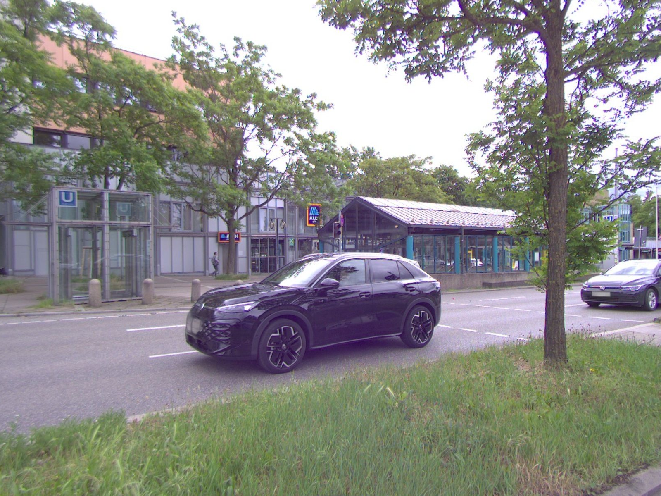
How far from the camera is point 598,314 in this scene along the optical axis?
1023cm

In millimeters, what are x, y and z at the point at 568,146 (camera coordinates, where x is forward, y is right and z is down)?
(4737, 2768, -1128)

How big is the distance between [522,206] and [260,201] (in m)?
22.6

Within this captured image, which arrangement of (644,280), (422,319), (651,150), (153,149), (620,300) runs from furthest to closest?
(153,149), (620,300), (644,280), (422,319), (651,150)

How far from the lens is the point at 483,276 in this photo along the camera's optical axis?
72.3 feet

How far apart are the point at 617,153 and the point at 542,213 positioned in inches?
47.5

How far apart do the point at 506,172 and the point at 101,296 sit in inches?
489

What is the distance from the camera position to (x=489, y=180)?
15.3ft

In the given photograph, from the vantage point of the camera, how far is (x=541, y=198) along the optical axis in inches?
176

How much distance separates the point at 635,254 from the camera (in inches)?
2520

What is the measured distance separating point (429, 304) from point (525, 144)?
3.53 meters

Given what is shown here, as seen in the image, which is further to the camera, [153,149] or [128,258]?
[153,149]

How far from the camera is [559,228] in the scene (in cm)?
429

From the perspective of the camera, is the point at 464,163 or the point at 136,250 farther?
the point at 136,250

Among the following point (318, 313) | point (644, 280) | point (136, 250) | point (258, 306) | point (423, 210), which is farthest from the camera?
point (423, 210)

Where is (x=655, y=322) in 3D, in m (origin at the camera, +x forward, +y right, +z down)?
(8.63, 6.93, 1.53)

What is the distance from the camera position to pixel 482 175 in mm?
5450

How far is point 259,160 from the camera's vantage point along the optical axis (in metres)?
23.9

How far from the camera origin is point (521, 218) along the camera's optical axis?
4715 mm

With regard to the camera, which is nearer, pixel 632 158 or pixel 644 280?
pixel 632 158

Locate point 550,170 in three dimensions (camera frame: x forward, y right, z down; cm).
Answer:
(426, 230, -78)

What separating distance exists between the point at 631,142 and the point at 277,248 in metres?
24.5

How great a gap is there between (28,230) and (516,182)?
26843 millimetres
